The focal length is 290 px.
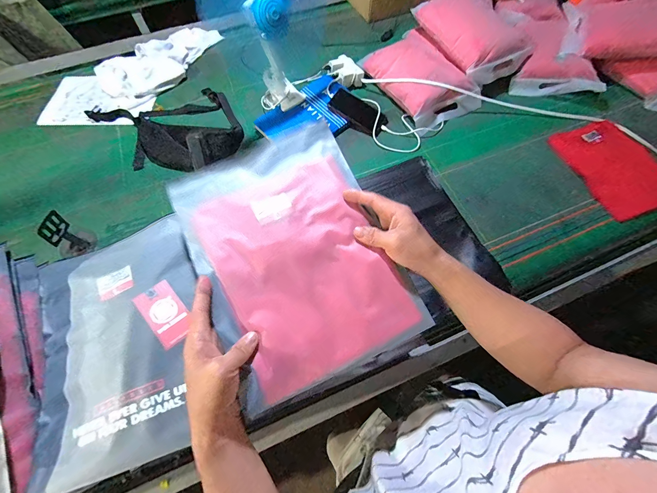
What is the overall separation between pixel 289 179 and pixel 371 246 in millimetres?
156

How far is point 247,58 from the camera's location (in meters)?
0.968

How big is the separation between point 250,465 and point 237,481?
0.021 metres

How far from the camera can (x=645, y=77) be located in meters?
0.858

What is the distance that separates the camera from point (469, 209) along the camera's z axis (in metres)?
0.725

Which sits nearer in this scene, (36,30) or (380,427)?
(380,427)

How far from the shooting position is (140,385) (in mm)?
371

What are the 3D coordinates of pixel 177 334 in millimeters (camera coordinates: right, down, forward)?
(-208, 120, 403)

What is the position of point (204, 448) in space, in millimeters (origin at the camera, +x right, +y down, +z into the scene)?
(-127, 207, 300)

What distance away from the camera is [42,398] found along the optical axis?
39.2 cm

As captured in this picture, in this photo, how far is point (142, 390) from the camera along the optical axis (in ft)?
1.206

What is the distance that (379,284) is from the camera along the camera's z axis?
390mm

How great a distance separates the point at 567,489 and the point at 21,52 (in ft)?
6.519

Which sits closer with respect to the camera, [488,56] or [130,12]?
[488,56]

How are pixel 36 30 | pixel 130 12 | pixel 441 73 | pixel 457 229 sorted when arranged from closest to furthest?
pixel 457 229 → pixel 441 73 → pixel 36 30 → pixel 130 12

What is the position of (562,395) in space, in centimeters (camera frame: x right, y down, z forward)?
(24.3, 15.4, 30.4)

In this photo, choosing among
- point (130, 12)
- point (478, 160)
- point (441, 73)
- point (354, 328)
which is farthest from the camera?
point (130, 12)

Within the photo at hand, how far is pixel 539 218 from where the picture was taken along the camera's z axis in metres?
0.716

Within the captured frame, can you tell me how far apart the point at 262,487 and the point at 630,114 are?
1.340m

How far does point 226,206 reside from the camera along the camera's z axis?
0.407m

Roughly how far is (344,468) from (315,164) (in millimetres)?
580

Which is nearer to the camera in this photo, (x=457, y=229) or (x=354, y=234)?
(x=354, y=234)

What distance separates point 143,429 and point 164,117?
818mm
